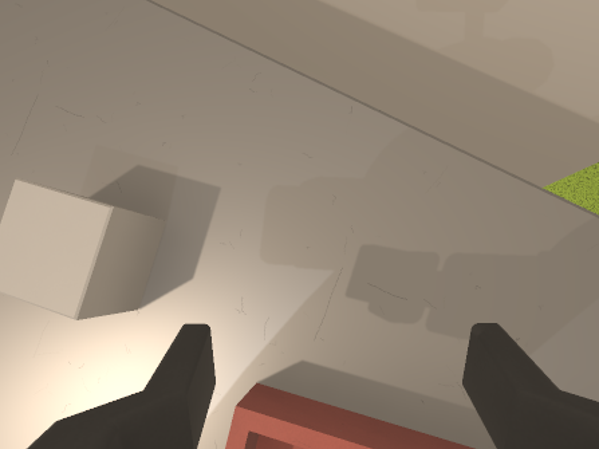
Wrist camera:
- Euclidean distance to the block at pixel (71,252) from fingertips: 106 mm.
- Euclidean distance to point (82,16) from fingertips: 217 mm.
